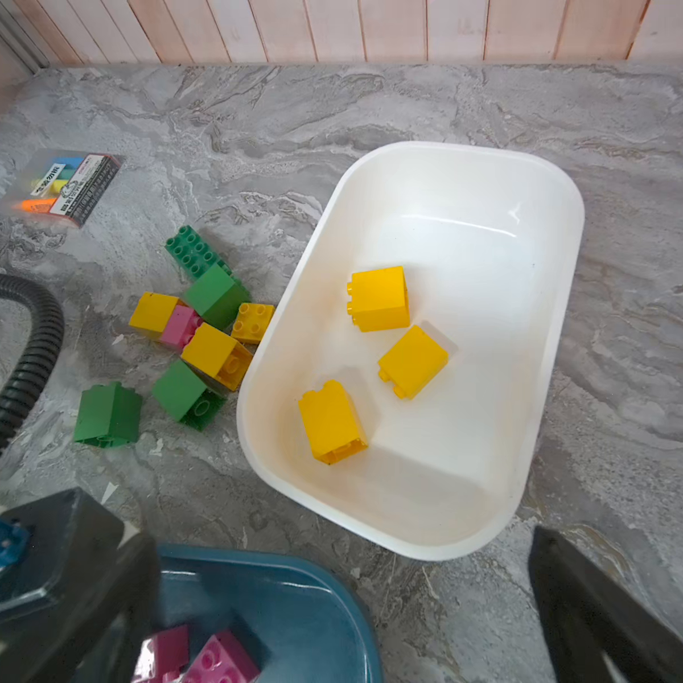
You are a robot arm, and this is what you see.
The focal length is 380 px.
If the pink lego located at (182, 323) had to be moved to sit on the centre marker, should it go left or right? right
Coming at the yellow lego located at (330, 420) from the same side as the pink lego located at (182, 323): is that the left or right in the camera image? left
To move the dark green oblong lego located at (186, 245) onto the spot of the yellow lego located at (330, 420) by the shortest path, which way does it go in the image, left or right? right
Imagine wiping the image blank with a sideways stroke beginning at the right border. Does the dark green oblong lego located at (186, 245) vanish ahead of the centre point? no
